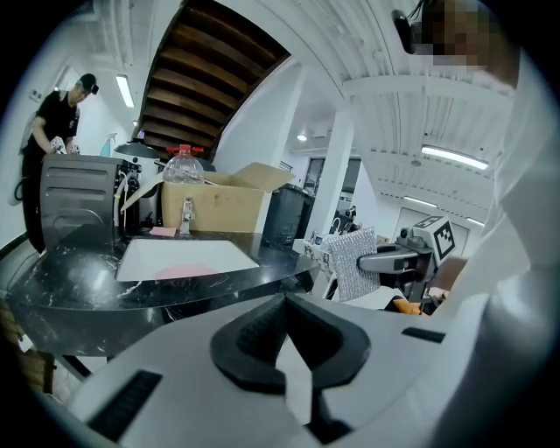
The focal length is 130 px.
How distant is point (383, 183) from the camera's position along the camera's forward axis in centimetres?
390.8

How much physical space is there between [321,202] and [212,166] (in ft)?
4.868

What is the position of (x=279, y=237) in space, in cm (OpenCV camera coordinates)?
(-2.8, 13.3, 144.8)

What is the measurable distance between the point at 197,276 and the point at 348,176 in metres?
6.697

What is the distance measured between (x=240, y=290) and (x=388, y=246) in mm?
356

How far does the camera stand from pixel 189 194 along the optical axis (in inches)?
21.47

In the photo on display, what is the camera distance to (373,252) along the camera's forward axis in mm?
207

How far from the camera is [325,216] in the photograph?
5.313 feet

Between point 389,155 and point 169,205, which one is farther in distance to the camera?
point 389,155

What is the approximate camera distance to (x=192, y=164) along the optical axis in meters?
0.642

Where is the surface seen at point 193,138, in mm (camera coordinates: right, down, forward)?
(-1439, -1421, 1690)

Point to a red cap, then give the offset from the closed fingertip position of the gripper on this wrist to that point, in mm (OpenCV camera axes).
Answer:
(185,147), offset (-565, -504, 484)

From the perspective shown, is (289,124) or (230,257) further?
(289,124)

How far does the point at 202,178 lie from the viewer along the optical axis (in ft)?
2.383

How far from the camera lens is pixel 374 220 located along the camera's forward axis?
522.6cm

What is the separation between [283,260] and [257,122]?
1.560 meters

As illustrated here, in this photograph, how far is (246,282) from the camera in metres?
0.348

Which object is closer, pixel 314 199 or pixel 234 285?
pixel 234 285
